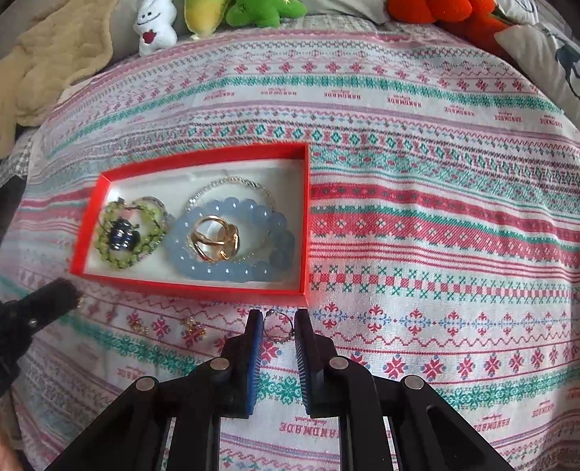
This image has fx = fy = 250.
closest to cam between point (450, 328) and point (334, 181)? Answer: Point (450, 328)
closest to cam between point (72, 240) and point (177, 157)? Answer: Point (177, 157)
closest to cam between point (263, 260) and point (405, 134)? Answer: Point (263, 260)
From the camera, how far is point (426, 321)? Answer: 5.6 inches
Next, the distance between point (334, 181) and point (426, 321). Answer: 5.0 inches
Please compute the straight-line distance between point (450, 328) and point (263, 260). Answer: 5.4 inches
